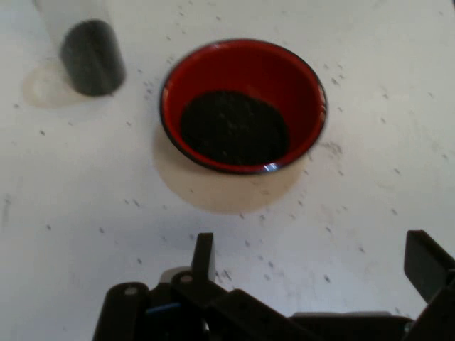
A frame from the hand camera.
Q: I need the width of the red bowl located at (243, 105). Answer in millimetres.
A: 150 mm.
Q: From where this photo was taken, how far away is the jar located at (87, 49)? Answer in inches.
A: 16.5 in.
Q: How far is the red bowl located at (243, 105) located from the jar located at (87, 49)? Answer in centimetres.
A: 16.2 cm.
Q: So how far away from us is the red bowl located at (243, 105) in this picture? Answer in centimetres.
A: 44.2 cm.
